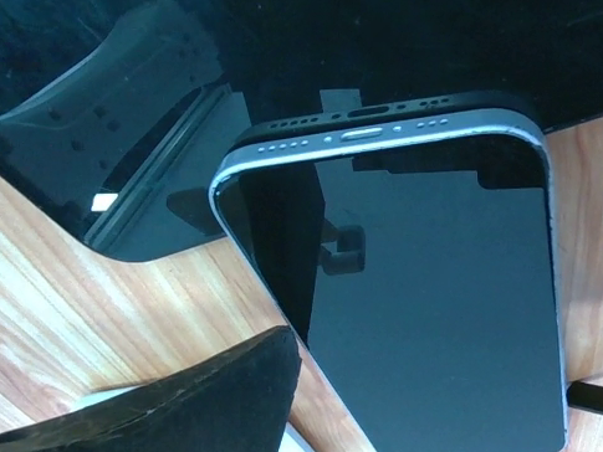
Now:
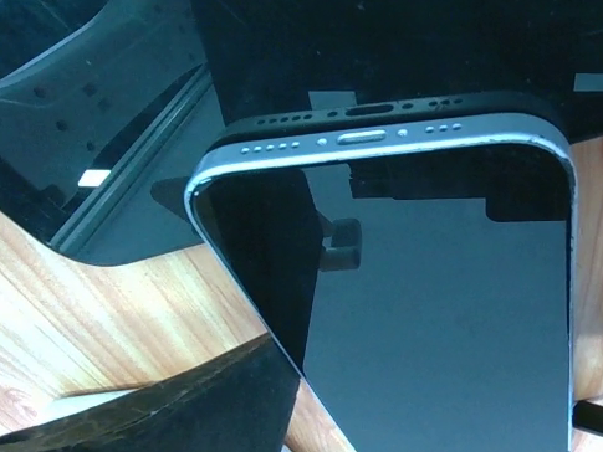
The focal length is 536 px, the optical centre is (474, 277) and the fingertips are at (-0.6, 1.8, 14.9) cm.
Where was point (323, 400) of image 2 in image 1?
[336, 387]
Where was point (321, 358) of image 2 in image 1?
[332, 341]
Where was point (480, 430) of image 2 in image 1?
[481, 409]
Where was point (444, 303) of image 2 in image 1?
[441, 284]
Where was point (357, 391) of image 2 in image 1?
[366, 377]
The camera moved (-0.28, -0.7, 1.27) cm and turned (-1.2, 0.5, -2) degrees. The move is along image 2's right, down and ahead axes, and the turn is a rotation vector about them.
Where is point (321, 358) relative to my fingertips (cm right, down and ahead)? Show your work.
In image 1: (332, 341)
Lens distortion: small
Without the rotation = (332, 341) rotated by (1.2, -0.5, 2) degrees = (325, 325)
Shift in y = 325 − 358 = -33 px
Pixels from centre = 325 − 277 = 48 px
Depth = (focal length × move down − pixels from centre × move ahead) / shift = (536 × (-0.7) − 48 × 1.27) / (-33) = (-375.2 − 60.96) / (-33) = -436.16 / (-33) = 13.2 cm
Right of the camera = (x − centre x) × depth / focal length = (321 − 474) × 13.2 / 536 = -3.8 cm
Down from the camera = (y − centre y) × depth / focal length = (358 − 277) × 13.2 / 536 = 2.0 cm
From the fingertips = (right, down, depth) − fingertips = (-3.8, 2.0, 13.2) − (-0.6, 1.8, 14.9) = (-3.2, 0.2, -1.7) cm
Between the fingers? maybe
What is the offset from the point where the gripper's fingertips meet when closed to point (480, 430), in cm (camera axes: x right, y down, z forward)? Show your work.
In image 1: (481, 409)
Lens distortion: small
Without the rotation = (481, 409) rotated by (1.2, -0.5, 2) degrees = (472, 397)
Shift in y = 397 − 430 = -33 px
Pixels from centre = 397 − 277 = 120 px
Depth = (focal length × move down − pixels from centre × move ahead) / shift = (536 × (-0.7) − 120 × 1.27) / (-33) = (-375.2 − 152.4) / (-33) = -527.6 / (-33) = 16.0 cm
Right of the camera = (x − centre x) × depth / focal length = (480 − 474) × 16.0 / 536 = 0.2 cm
Down from the camera = (y − centre y) × depth / focal length = (430 − 277) × 16.0 / 536 = 4.6 cm
From the fingertips = (right, down, depth) − fingertips = (0.2, 4.6, 16.0) − (-0.6, 1.8, 14.9) = (0.8, 2.8, 1.1) cm
Between the fingers? no
